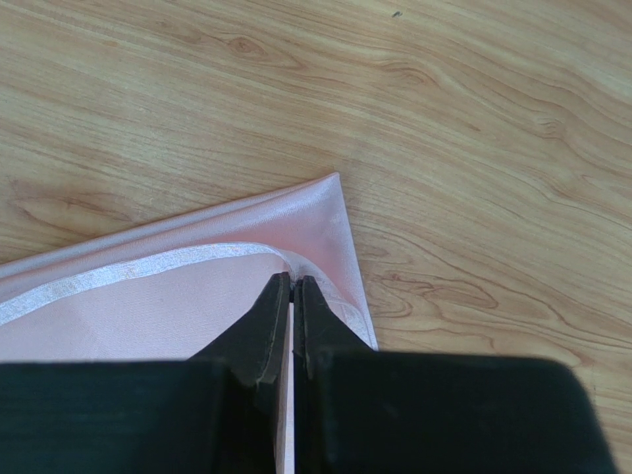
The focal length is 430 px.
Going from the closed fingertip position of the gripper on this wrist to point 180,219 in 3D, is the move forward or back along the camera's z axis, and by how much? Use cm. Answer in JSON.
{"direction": "forward", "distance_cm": 2.1}

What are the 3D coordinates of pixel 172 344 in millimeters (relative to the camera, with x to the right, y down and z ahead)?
(-65, 48, 186)

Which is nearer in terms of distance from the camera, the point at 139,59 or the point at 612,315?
the point at 139,59

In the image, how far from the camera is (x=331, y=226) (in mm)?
174

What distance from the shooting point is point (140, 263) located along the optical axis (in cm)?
17.3

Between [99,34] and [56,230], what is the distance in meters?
0.080

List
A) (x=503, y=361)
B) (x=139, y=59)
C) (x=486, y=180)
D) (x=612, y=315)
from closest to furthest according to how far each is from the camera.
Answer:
(x=503, y=361) < (x=139, y=59) < (x=486, y=180) < (x=612, y=315)

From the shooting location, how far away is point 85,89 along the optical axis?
15.4cm

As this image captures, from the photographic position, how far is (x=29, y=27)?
0.146m

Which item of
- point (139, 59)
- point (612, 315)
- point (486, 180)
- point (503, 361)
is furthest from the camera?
point (612, 315)

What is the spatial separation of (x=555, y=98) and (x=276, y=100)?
10.6cm

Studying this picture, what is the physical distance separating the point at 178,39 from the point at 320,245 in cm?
9.5

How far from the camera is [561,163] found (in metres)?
0.173

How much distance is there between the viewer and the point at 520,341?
0.197 meters

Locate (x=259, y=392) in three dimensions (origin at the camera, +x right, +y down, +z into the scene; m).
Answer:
(-0.006, 0.017, 0.045)

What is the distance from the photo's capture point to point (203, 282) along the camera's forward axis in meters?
0.178

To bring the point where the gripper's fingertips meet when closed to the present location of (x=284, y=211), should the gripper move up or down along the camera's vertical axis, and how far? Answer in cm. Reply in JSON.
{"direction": "up", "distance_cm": 2.7}

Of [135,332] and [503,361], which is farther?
[135,332]

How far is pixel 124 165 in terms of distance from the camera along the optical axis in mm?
163

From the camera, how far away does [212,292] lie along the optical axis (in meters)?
0.180

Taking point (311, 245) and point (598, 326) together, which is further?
point (598, 326)

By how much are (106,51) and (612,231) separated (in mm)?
214

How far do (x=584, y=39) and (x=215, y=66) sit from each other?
13.6 cm

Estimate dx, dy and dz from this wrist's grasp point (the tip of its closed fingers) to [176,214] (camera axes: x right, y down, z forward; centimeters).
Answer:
(-4.7, -2.6, 2.1)

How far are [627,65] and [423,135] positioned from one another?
0.258 ft

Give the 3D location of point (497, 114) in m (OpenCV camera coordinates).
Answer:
(0.069, -0.047, 0.166)

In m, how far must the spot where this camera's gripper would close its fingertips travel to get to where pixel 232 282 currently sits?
0.040
